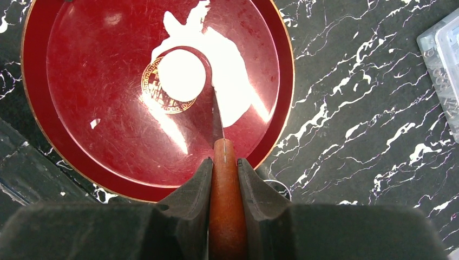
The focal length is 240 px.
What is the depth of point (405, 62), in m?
0.330
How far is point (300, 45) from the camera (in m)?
0.303
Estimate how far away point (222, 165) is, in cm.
12.9
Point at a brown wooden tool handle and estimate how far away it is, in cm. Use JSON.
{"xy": [228, 245], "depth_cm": 8.7}
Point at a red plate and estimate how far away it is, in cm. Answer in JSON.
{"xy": [129, 135], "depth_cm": 29.9}
